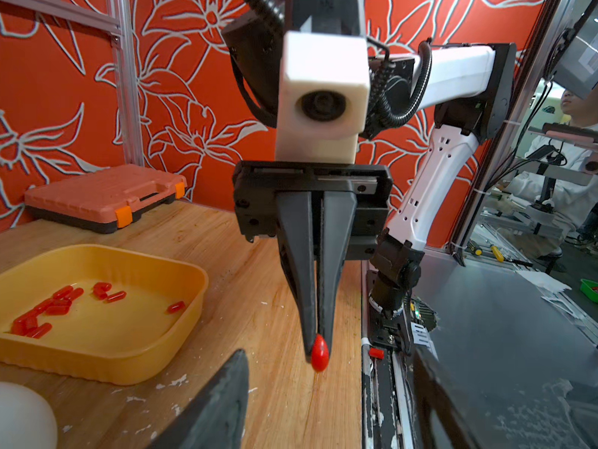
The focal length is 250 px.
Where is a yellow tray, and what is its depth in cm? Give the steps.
Position in the image: (116, 342)
Endpoints: (69, 375), (95, 245)
Size in the image = √((95 − 69)² + (375 − 245)²) = 133 px
Actual size ≈ 19.0 cm
Depth = focal length × actual size / size in the image = 250 × 19.0 / 133 = 35.7 cm
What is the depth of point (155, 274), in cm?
41.5
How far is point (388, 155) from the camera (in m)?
0.72
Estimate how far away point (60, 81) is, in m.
0.56
